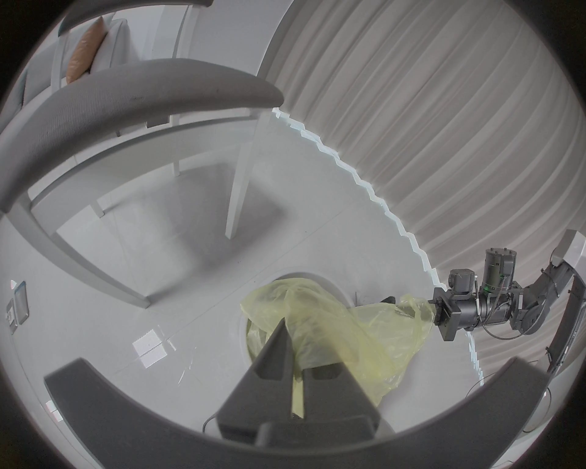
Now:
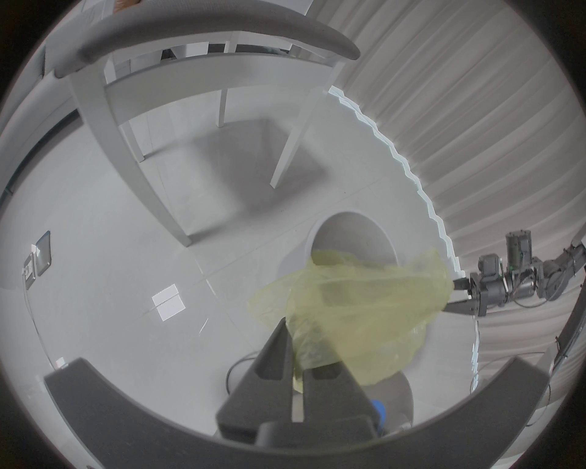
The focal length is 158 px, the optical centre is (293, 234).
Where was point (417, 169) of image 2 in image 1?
[381, 192]
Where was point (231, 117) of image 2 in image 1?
[187, 165]
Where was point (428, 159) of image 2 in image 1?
[391, 180]
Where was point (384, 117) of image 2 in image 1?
[345, 145]
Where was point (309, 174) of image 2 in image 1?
[267, 218]
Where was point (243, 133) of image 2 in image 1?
[199, 181]
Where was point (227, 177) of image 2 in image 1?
[181, 231]
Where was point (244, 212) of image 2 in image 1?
[199, 268]
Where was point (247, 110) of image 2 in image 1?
[204, 155]
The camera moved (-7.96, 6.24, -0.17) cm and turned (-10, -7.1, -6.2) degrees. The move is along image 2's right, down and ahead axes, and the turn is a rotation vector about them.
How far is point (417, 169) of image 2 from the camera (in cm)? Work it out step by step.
Same point in image 1: (381, 192)
Lens distortion: too large to triangulate
Estimated depth ≈ 97.3 cm
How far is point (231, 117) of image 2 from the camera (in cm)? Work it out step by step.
Same point in image 1: (187, 165)
Lens distortion: too large to triangulate
Estimated depth ≈ 57.6 cm
